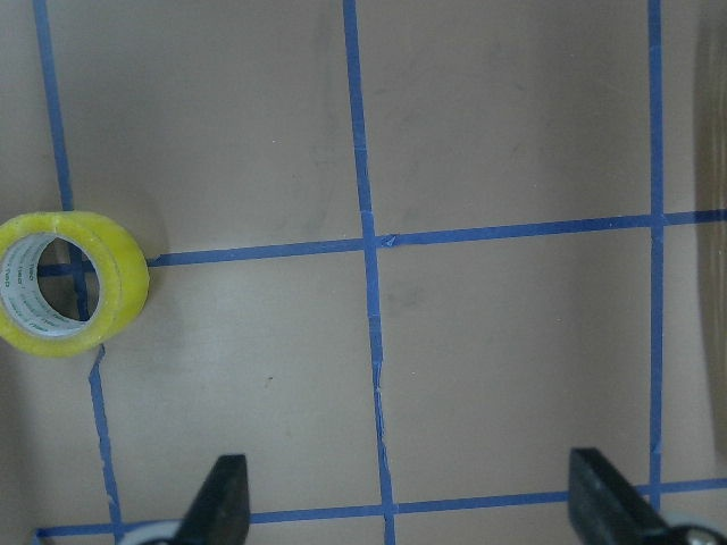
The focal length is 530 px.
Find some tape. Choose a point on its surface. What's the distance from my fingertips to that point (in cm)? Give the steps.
Where the fingertips would meet: pixel (405, 466), depth: about 16.0 cm
Tape: pixel (31, 324), depth: about 40.7 cm
Forward = object depth - fingertip depth = 40.7 - 16.0 = 24.7 cm
Right of the fingertips: about -27.5 cm
Down from the fingertips: about -1.7 cm
Straight-line distance = sqrt(forward^2 + right^2 + down^2) = sqrt(24.7^2 + (-27.5)^2 + (-1.7)^2) = 37.0 cm
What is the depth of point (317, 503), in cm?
47.1
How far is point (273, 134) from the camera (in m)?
0.423
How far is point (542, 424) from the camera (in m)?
0.460
